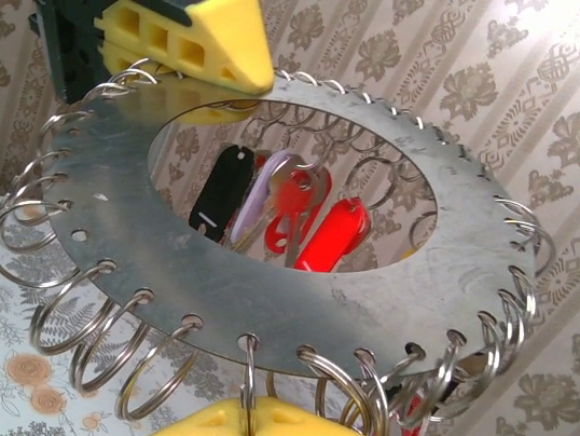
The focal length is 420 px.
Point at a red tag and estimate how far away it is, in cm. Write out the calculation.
Location: (343, 229)
Edges: (319, 227), (352, 250)
Apparent size = sqrt((352 - 319)**2 + (250 - 227)**2) = 40 px
True size ~ 1.7 cm
Distance from the camera = focal length * true size / apparent size = 420 * 1.7 / 40 = 17.9 cm
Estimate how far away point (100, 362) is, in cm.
44.3
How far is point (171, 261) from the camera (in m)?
0.10
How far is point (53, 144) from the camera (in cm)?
11.6
